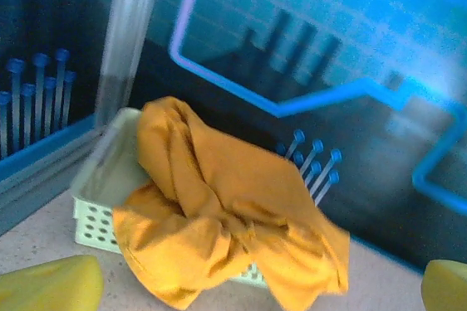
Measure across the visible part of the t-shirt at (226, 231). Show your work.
Physical span ≈ 30.0 cm
Edges: (144, 185), (336, 294)
Span in the image = √((336 − 144)² + (294 − 185)²) = 221 px
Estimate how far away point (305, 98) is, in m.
0.536
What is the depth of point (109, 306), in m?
0.338
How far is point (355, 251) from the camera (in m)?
0.580
